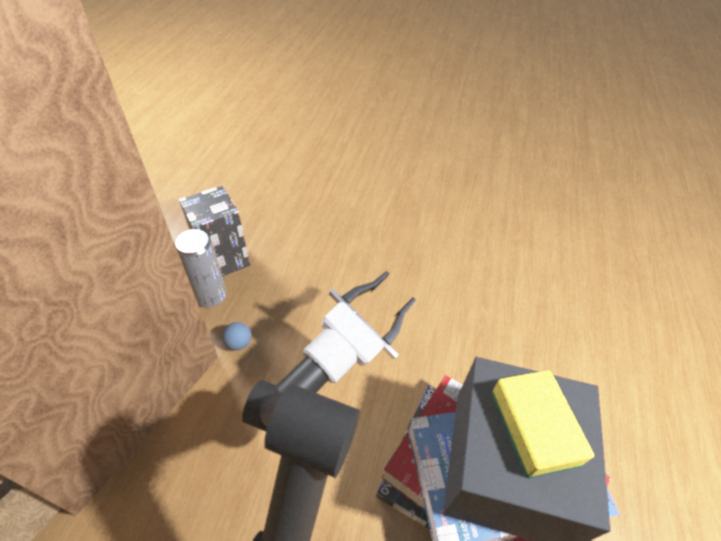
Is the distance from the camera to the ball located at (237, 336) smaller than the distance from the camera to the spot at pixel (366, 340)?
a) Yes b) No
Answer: b
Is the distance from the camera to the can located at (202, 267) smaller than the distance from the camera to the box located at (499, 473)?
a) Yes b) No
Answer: b
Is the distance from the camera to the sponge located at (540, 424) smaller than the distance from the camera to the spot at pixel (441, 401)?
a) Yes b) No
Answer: a
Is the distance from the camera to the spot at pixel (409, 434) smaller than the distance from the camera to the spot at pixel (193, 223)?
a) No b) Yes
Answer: b
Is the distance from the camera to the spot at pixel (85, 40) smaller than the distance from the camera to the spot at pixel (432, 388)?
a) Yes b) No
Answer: a
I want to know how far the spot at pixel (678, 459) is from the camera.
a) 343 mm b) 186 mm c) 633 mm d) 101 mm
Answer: c
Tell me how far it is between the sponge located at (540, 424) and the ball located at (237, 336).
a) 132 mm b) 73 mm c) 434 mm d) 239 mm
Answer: c
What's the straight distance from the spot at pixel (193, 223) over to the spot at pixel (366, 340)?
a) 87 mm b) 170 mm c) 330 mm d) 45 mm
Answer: c
